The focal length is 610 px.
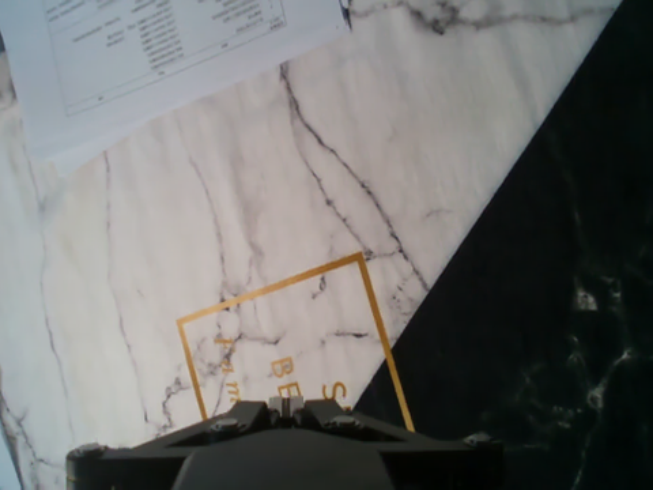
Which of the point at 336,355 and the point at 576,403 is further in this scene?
the point at 336,355

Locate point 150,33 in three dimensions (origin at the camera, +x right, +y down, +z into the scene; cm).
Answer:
(-13.6, -16.4, 47.0)

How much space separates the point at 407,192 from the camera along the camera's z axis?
15.79 inches

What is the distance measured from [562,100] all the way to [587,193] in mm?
55

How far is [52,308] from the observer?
1.805 feet

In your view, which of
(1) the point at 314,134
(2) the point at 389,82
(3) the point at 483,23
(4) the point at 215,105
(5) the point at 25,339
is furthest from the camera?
(5) the point at 25,339

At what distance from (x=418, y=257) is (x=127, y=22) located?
293 millimetres

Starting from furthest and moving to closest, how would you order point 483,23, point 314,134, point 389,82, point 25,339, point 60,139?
point 25,339, point 60,139, point 314,134, point 389,82, point 483,23

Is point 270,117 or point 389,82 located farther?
point 270,117

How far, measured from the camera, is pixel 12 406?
58.8 centimetres

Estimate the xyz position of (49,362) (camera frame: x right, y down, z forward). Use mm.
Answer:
(-256, 109, 560)

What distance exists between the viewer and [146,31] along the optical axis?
47.1cm

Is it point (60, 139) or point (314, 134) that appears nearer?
point (314, 134)

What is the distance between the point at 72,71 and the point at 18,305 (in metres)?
0.226

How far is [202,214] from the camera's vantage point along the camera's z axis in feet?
1.543

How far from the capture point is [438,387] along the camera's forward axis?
0.407m

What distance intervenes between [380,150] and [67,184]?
287 millimetres

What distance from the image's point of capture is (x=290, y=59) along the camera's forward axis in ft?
1.393

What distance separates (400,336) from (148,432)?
0.246m

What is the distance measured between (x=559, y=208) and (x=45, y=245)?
0.429 metres

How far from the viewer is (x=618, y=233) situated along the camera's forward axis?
0.354m

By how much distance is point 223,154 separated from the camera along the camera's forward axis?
0.456 meters

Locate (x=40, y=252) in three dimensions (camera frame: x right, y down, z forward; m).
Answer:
(-0.260, 0.007, 0.549)
